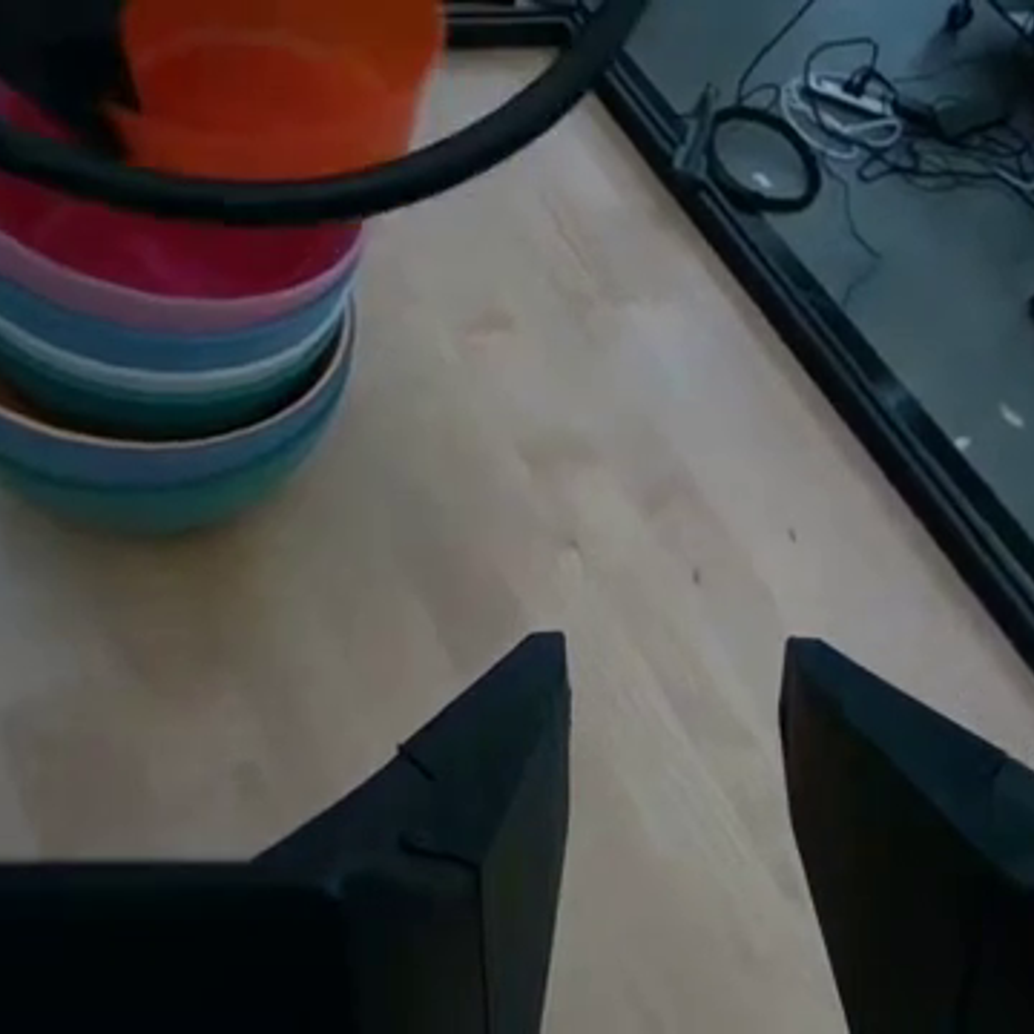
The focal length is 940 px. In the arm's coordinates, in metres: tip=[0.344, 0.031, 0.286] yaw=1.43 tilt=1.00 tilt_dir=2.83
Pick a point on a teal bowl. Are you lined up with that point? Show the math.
Teal bowl: pixel (139, 486)
Spot straight below the gripper: (397, 1020)
Gap right in the picture: about -0.122 m
Gap up in the picture: about 0.161 m
Picture right, in the arm's axes = (cos(yaw), sin(yaw)) = (cos(1.43), sin(1.43)) = (0.140, 0.990)
Picture up, in the arm's axes = (-sin(yaw), cos(yaw)) = (-0.990, 0.140)
Move = gap right * picture right + gap up * picture up = -0.122 * (0.140, 0.990) + 0.161 * (-0.990, 0.140) = (-0.176, -0.098) m
Target = tip + move = (0.344, 0.031) + (-0.176, -0.098) = (0.168, -0.067) m
Distance to move = sqrt((-0.176)^2 + (-0.098)^2) = 0.201 m
Lined up (within 0.02 m)? 0.201 >= 0.02, so no
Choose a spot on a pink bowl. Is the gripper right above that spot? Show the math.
Pink bowl: pixel (176, 277)
Spot straight below the gripper: (397, 1020)
Gap right in the picture: about -0.108 m
Gap up in the picture: about 0.187 m
Picture right, in the arm's axes = (cos(yaw), sin(yaw)) = (cos(1.43), sin(1.43)) = (0.140, 0.990)
Picture up, in the arm's axes = (-sin(yaw), cos(yaw)) = (-0.990, 0.140)
Move = gap right * picture right + gap up * picture up = -0.108 * (0.140, 0.990) + 0.187 * (-0.990, 0.140) = (-0.200, -0.081) m
Target = tip + move = (0.344, 0.031) + (-0.200, -0.081) = (0.144, -0.050) m
Distance to move = sqrt((-0.200)^2 + (-0.081)^2) = 0.216 m
Lined up (within 0.02 m)? 0.216 >= 0.02, so no
